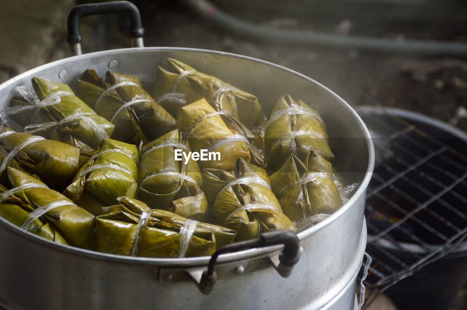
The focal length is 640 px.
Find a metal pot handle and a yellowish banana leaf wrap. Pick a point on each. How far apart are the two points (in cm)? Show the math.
Metal pot handle: at (259, 242), depth ≈ 57.0 cm
Yellowish banana leaf wrap: at (155, 232), depth ≈ 65.9 cm
Gap across the image ≈ 10.2 cm
Depth gap = 65.9 − 57.0 = 8.9 cm
Distance = √(gap across the image² + depth gap²) = √(10.2² + 8.9²) = 13.5 cm
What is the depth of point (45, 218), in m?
0.67
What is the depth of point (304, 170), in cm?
76.7
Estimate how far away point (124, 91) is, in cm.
86.3
